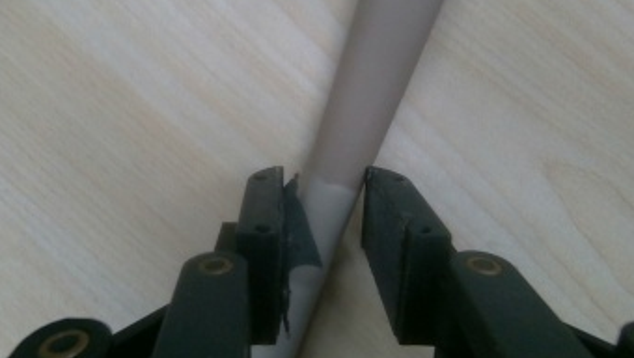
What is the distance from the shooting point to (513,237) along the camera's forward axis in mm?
127

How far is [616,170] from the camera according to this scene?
129 mm

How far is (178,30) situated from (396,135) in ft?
0.24

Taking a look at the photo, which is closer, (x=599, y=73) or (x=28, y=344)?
(x=28, y=344)

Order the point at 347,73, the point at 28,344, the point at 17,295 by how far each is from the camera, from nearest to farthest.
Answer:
1. the point at 28,344
2. the point at 347,73
3. the point at 17,295

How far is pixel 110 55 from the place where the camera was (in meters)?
0.12

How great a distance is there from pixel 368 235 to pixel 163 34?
0.09m

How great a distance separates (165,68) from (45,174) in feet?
0.16

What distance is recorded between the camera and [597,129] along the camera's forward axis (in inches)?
5.10

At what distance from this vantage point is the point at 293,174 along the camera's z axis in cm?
11.6

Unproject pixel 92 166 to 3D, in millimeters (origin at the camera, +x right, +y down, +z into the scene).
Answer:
(-68, -4, 118)

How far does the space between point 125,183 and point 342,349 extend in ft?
0.27

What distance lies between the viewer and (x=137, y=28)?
12.0 centimetres

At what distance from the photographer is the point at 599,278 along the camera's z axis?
0.13 m

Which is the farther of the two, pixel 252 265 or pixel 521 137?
pixel 521 137

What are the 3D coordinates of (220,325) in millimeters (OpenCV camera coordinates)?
(-13, 20, 56)

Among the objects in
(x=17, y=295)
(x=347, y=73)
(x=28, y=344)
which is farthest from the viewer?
(x=17, y=295)

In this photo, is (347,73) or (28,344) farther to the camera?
(347,73)

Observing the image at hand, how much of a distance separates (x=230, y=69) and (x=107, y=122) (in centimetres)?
4.1

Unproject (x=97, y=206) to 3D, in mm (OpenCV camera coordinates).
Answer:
(-66, 8, 118)

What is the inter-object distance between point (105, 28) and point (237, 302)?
10.3 cm

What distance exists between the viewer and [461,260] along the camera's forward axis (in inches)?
2.87

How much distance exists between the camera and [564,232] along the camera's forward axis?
0.419ft
